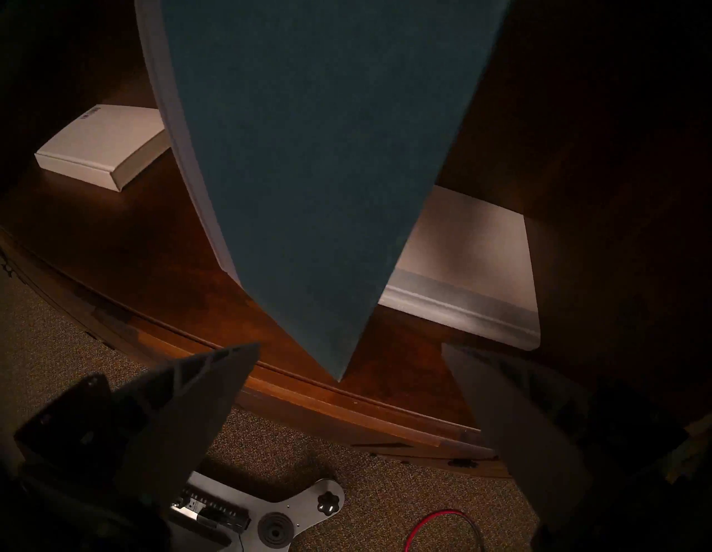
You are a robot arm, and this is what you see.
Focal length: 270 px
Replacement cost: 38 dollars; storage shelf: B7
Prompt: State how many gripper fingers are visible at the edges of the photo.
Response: Two fingers

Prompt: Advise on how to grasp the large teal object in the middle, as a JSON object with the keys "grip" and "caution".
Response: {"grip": "Close the two fingers on its opposite flat faces", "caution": "Avoid knocking the white objects on the wooden surface behind it"}

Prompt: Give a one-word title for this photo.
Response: Books

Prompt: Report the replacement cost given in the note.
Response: 38 dollars

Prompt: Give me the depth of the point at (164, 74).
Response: 10.7 cm

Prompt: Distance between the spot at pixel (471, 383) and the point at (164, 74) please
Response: 18.8 cm

